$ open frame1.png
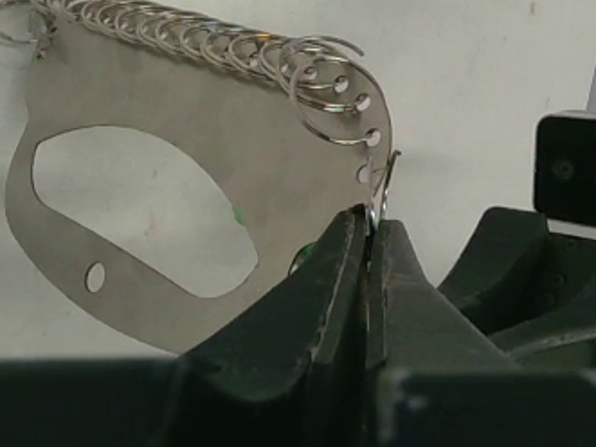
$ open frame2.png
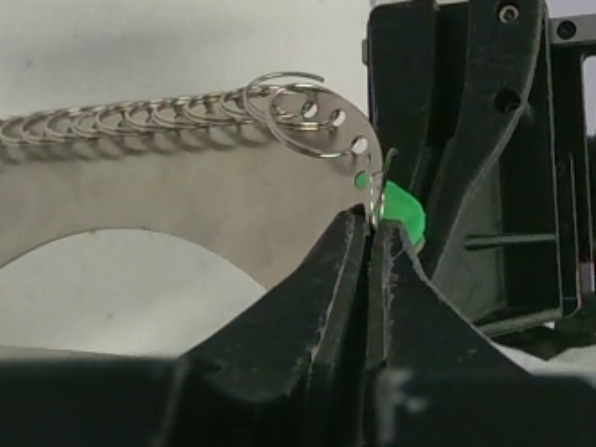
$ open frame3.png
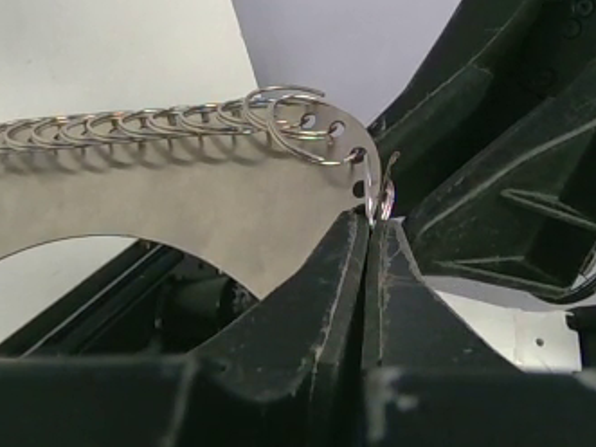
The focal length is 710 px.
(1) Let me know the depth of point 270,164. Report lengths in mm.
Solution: 175 millimeters
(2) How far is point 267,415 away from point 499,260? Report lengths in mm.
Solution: 160 millimeters
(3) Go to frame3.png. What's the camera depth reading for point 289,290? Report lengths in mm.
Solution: 103 millimeters
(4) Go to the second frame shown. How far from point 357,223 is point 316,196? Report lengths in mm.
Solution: 33 millimeters
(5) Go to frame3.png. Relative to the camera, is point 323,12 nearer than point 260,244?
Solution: no
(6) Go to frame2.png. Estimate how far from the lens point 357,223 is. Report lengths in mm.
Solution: 137 millimeters
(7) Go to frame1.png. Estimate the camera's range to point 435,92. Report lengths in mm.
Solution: 470 millimeters
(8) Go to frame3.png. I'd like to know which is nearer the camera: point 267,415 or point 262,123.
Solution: point 267,415
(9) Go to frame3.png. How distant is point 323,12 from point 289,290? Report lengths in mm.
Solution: 669 millimeters
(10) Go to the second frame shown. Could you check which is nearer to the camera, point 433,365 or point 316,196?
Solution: point 433,365
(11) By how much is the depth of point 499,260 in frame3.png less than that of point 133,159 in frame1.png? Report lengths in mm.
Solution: 115 millimeters
